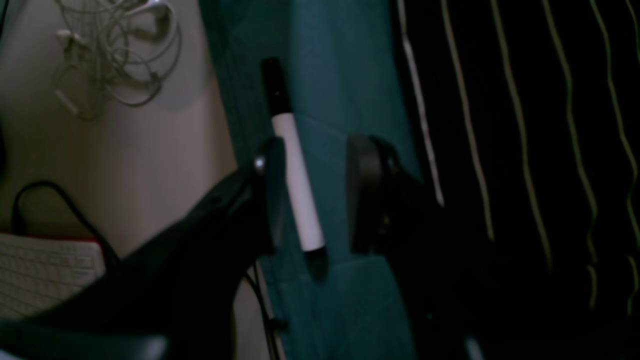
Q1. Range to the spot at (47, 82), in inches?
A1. Around 10.6 inches

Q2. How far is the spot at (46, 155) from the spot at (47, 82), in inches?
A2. Around 2.9 inches

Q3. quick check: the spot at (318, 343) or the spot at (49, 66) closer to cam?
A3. The spot at (318, 343)

